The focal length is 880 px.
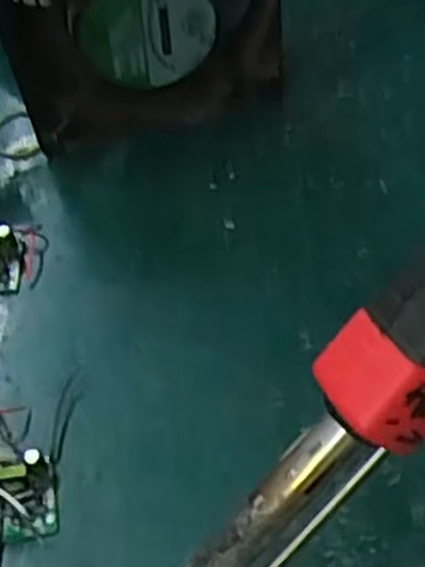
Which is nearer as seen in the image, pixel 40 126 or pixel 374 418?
pixel 374 418

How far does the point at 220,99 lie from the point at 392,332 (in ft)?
0.777

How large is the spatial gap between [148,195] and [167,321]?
0.261ft

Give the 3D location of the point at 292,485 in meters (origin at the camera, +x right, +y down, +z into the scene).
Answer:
(0.020, 0.051, 0.223)

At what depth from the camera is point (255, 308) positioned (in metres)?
0.371

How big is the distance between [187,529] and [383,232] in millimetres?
155

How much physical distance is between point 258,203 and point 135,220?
0.191 ft

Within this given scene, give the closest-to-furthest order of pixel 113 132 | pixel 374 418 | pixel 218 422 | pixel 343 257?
pixel 374 418
pixel 218 422
pixel 343 257
pixel 113 132

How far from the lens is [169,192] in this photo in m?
0.420

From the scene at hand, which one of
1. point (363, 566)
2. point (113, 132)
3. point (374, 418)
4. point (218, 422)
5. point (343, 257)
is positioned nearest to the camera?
point (374, 418)

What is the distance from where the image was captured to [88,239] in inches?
15.94

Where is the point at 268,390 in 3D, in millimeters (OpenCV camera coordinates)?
(22, 42, 350)

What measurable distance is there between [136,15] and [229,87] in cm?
6.2

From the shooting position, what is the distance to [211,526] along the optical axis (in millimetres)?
324

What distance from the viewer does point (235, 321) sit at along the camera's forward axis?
1.204 ft

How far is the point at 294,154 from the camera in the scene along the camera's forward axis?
419 mm

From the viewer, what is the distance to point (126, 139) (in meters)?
0.424

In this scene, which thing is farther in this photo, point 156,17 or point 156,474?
point 156,17

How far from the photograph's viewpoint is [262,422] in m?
0.344

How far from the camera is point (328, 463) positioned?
0.729 ft

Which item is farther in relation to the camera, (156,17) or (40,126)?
(40,126)

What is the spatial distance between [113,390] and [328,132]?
16.5 cm

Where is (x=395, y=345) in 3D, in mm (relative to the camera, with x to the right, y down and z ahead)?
(43, 15, 206)
